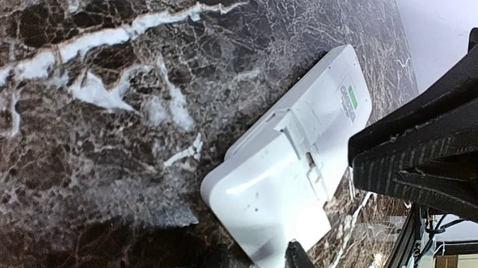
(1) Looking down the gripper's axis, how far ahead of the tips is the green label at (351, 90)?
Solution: Approx. 9.5 cm.
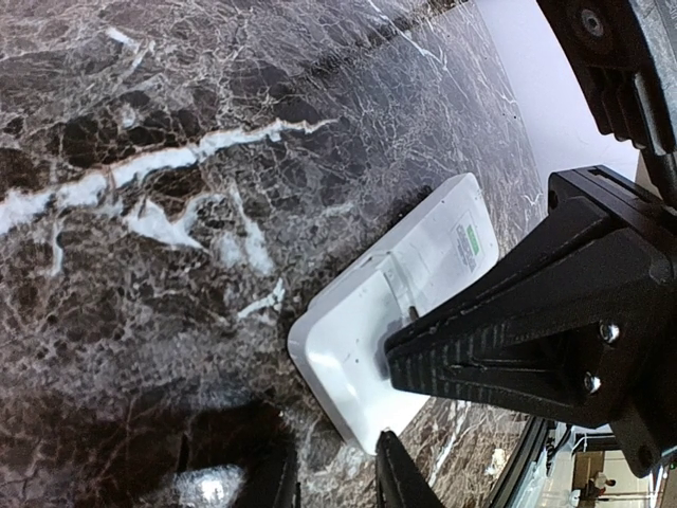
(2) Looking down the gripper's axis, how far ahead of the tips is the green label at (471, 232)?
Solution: Approx. 9.7 cm.
